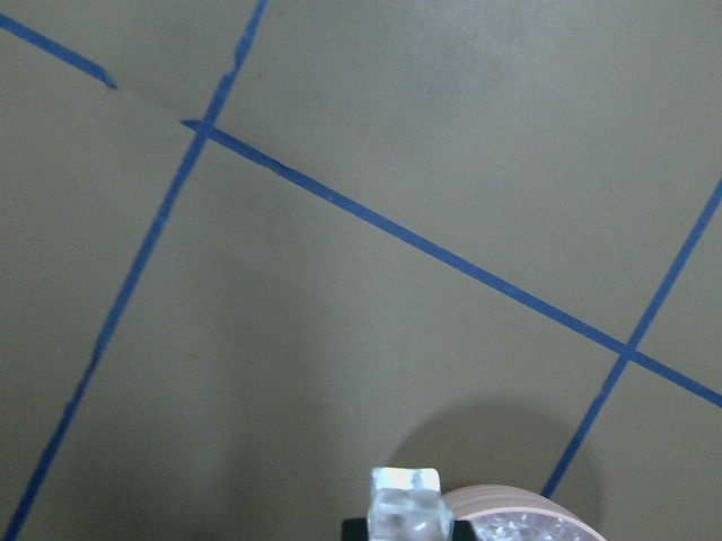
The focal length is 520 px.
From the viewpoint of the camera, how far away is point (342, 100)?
416 millimetres

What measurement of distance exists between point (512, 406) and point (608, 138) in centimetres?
24.1

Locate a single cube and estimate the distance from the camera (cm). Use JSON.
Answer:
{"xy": [403, 504], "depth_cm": 16.0}

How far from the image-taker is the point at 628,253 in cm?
44.4

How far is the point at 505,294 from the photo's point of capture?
1.451ft

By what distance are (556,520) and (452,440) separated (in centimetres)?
10.0

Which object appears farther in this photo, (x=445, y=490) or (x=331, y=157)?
(x=445, y=490)

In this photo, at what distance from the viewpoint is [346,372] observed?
1.453ft

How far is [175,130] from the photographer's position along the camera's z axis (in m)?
0.411

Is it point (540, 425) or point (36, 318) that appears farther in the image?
point (540, 425)

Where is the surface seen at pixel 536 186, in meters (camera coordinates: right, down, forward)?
(0.144, -0.068, 0.433)

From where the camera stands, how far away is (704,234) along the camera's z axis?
44.5cm

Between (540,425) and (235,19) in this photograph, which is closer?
(235,19)

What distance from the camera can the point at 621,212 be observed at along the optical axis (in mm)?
439

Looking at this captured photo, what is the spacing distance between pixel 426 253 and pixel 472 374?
11.3cm

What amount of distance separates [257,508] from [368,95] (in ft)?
1.189

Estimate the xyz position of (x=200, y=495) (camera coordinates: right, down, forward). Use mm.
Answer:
(-140, 195, 449)

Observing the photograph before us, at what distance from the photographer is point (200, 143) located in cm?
41.4
